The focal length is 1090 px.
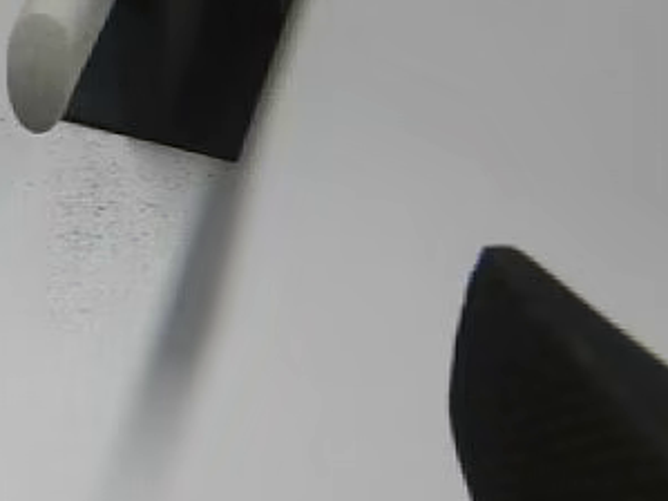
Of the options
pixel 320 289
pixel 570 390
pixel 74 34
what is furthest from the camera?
pixel 320 289

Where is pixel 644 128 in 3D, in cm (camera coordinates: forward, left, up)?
(45.5, -12.3, 5.0)

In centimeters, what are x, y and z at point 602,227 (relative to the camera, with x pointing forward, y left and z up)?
(43.0, -9.9, 1.0)

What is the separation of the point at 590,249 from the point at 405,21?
0.12 meters

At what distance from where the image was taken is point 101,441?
0.36 metres

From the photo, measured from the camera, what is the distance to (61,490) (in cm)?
35.6

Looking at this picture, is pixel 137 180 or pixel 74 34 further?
pixel 137 180

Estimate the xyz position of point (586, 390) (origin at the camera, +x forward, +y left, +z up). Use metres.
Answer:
(0.097, -0.021, -0.011)

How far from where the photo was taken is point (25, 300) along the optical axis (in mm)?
387

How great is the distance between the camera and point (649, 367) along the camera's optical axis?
9.8 centimetres

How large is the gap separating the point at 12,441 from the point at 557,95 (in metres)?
0.25

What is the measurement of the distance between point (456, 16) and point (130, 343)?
20.5cm

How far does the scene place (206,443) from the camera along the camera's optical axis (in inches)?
14.54

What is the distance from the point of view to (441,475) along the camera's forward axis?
1.228 ft

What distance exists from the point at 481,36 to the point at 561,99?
1.70 inches

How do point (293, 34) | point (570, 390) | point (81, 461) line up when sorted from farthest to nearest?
point (293, 34) > point (81, 461) > point (570, 390)

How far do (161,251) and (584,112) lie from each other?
0.18 m

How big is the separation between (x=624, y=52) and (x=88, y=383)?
262 millimetres

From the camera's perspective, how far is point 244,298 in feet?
1.30

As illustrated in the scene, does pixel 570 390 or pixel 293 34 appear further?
pixel 293 34

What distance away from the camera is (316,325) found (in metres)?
0.40

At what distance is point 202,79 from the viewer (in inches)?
17.36

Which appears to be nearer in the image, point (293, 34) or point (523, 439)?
point (523, 439)
